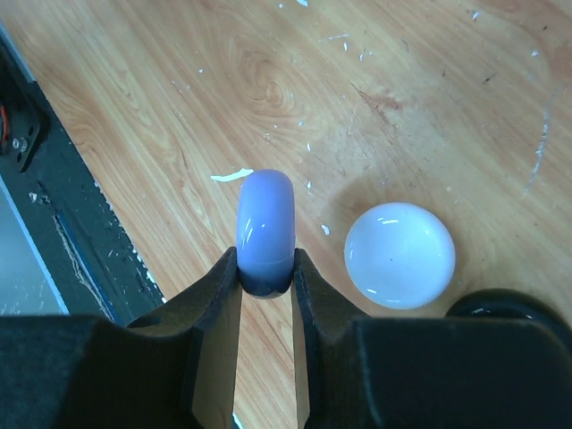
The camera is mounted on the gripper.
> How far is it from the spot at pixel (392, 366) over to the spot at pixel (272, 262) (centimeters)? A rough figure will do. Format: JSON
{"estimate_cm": 8}
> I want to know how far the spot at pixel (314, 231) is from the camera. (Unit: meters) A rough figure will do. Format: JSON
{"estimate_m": 0.20}
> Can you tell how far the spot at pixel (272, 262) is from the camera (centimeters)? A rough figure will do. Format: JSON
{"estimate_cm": 11}
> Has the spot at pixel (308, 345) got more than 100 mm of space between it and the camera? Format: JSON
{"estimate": false}
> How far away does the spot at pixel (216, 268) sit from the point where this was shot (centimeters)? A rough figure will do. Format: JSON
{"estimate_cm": 12}
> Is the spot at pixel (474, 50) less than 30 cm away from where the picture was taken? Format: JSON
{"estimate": true}
